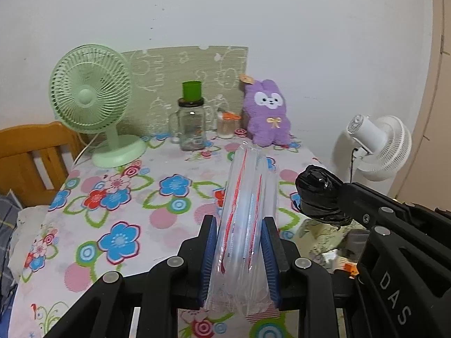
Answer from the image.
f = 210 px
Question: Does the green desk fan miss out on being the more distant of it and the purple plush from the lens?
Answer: yes

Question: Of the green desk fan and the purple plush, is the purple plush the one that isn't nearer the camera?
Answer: yes

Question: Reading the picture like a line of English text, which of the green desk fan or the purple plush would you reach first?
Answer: the green desk fan

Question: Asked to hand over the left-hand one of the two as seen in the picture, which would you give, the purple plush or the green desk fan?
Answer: the green desk fan

